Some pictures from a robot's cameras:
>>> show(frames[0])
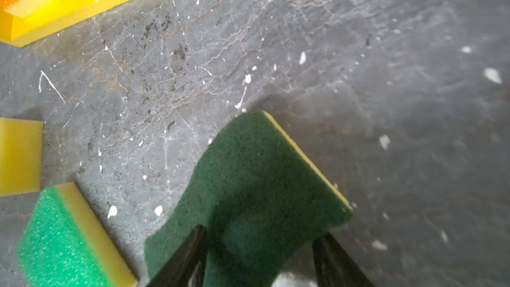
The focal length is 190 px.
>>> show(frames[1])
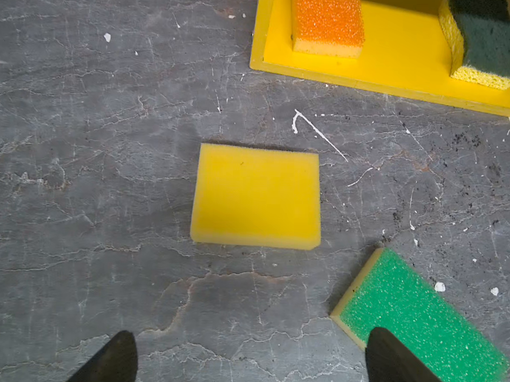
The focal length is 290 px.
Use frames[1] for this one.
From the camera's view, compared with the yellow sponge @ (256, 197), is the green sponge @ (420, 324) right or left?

Right

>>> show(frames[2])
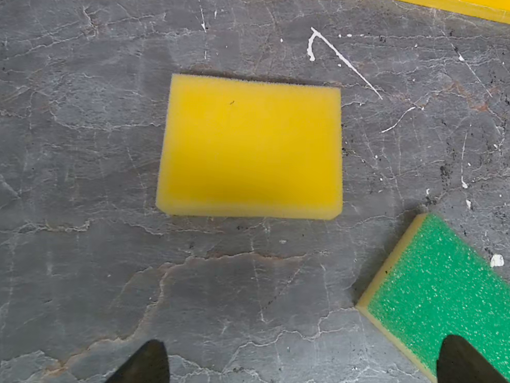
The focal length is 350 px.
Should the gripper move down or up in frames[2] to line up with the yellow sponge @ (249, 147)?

Up

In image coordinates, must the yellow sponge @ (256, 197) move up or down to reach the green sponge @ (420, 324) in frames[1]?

Down

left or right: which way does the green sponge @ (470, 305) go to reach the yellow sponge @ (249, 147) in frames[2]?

Left

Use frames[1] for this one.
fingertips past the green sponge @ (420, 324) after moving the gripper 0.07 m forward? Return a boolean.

False

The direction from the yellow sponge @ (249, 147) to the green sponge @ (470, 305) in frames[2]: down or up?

Down

